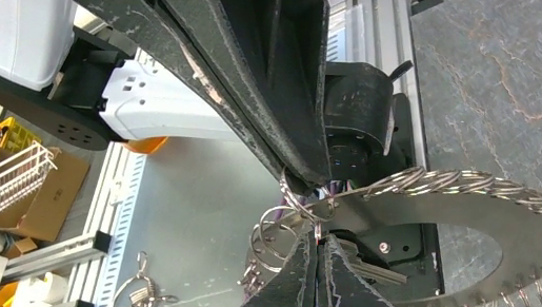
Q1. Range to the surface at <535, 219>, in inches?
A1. Maybe 5.9in.

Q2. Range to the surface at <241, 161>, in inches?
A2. Maybe 24.9in.

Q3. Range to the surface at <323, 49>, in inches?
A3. Maybe 6.9in.

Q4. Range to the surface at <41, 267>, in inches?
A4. Maybe 30.3in.

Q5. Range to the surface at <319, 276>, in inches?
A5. Maybe 4.2in.

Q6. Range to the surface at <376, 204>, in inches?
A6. Maybe 5.9in.

